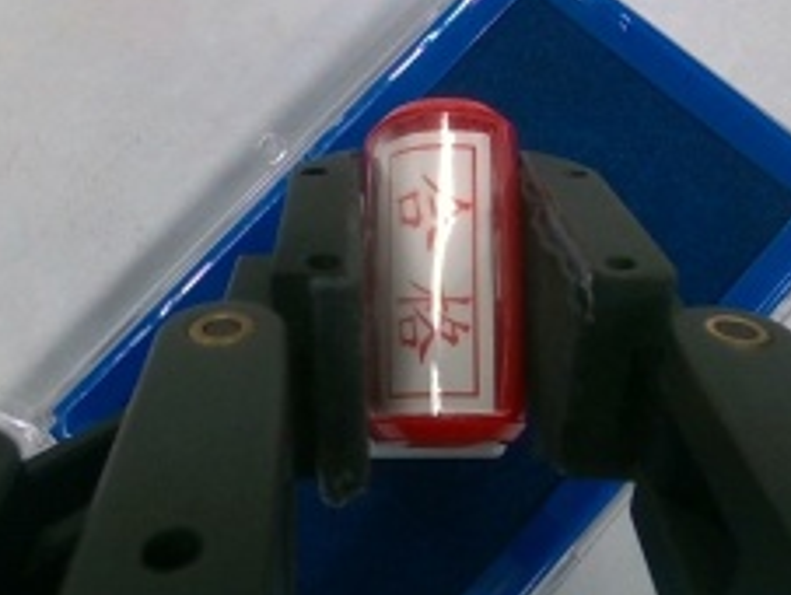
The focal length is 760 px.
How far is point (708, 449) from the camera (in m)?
0.07
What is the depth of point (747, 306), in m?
0.14
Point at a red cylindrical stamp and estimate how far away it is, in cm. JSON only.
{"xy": [442, 299], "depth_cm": 10.1}
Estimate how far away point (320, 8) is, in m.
0.17
